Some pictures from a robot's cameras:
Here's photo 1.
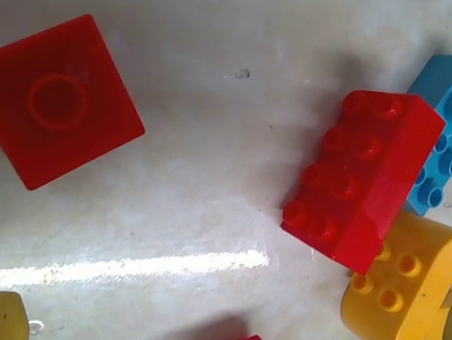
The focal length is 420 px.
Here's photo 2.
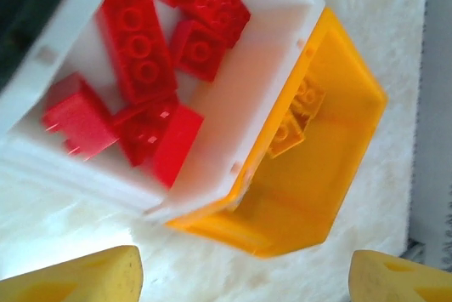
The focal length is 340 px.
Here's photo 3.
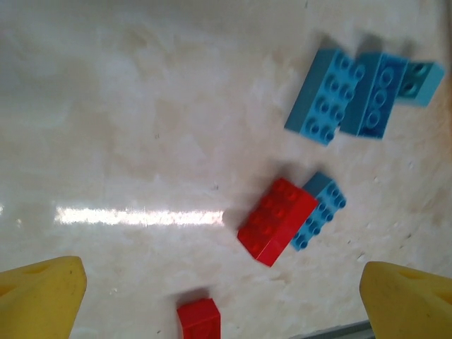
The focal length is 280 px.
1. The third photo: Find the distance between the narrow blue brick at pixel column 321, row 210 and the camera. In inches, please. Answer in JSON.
{"result_in": 9.1}
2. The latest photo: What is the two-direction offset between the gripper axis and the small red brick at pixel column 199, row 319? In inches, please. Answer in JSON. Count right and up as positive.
{"right_in": -0.7, "up_in": -5.0}
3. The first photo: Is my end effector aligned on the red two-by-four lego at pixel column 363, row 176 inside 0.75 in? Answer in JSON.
{"result": false}
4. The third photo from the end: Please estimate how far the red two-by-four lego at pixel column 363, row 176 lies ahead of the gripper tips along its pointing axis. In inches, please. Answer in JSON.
{"result_in": 2.4}
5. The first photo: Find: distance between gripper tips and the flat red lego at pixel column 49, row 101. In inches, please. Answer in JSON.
{"result_in": 2.6}
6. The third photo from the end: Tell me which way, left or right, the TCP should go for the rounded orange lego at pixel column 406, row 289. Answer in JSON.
{"result": "right"}
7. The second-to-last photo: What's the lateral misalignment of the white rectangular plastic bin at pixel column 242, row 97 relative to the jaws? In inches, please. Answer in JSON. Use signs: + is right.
{"right_in": -0.1}
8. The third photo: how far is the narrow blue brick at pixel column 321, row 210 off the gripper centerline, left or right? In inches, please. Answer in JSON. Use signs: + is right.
{"right_in": 3.2}
